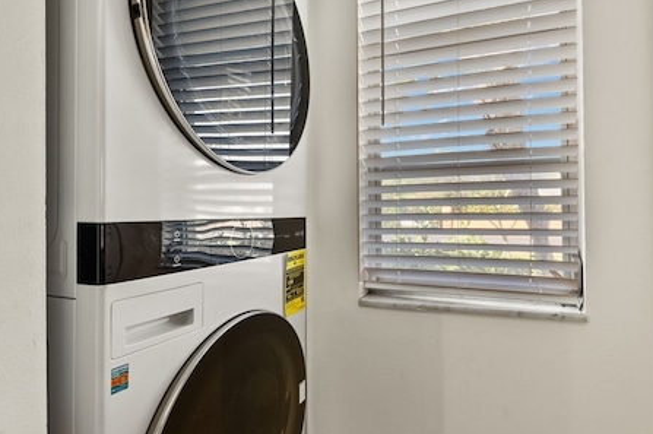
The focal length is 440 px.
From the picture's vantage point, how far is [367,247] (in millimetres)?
1372

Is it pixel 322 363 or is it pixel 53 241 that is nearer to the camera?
pixel 53 241

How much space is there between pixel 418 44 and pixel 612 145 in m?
0.61

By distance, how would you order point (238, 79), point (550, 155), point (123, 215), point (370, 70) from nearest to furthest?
point (123, 215), point (238, 79), point (550, 155), point (370, 70)

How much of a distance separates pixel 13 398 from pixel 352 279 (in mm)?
928

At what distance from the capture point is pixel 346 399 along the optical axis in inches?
55.2

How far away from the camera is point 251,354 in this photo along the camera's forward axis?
40.9 inches

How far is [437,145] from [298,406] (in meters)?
0.83

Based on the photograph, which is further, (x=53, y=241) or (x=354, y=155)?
(x=354, y=155)

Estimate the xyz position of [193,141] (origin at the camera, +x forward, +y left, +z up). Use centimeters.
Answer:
(83, 24, 14)

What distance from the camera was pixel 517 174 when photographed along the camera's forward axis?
1180 millimetres

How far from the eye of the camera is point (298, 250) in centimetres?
124

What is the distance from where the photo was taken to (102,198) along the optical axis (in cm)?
69

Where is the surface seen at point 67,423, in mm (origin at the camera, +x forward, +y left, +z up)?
(715, 388, -312)

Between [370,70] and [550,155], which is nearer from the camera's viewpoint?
[550,155]

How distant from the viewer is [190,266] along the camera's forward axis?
33.1 inches

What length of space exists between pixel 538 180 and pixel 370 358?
73 centimetres

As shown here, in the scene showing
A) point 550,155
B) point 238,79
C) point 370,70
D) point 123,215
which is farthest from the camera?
point 370,70

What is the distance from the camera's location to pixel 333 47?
4.66 feet

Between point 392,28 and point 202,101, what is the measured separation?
747 millimetres

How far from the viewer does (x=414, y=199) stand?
131 centimetres

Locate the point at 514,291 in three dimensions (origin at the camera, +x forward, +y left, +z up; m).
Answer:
(1.19, -0.53, -0.21)

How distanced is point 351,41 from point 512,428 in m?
1.24
